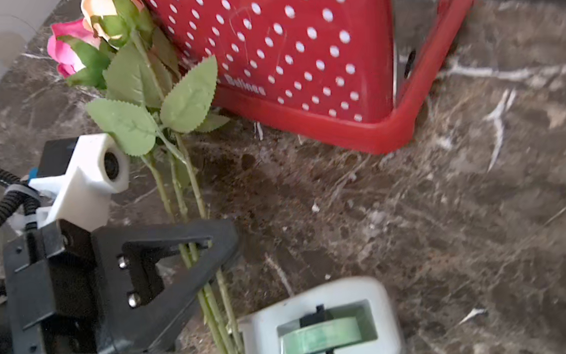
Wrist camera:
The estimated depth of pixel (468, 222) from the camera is 24.8 centimeters.
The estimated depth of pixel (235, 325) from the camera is 18.2 centimeters.
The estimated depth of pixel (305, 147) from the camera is 32.2 centimeters.
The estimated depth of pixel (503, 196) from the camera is 24.9 centimeters.
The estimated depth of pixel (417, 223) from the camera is 25.9 centimeters.
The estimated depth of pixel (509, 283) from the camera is 22.3 centimeters.
